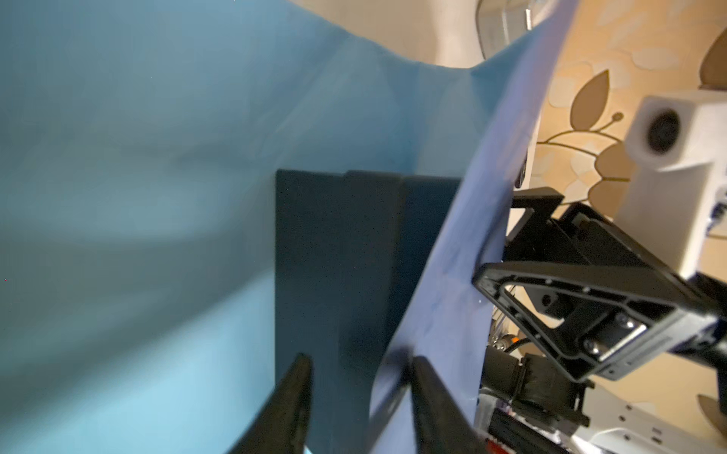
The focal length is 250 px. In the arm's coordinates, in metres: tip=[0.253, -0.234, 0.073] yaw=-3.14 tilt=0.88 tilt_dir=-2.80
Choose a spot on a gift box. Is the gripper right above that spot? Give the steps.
Gift box: at (338, 256)
Spot straight below the gripper: (346, 363)
Offset right in the image ≈ 0.003 m
Offset up in the image ≈ 0.039 m
Image right, in the arm's axes = (cos(yaw), sin(yaw)) = (cos(-3.14), sin(-3.14)) = (-1.000, -0.002)
Image up, in the arm's axes = (-sin(yaw), cos(yaw)) = (0.002, -1.000)
Move = offset right × image right + offset up × image up = 0.003 × (-1.000, -0.002) + 0.039 × (0.002, -1.000) = (-0.003, -0.039) m
Goal = tip + move = (0.253, -0.234) + (-0.003, -0.039) = (0.250, -0.273) m
Length of the move = √((-0.003)² + (-0.039)²) = 0.039 m
Lined up (within 0.02 m)? 0.039 ≥ 0.02, so no
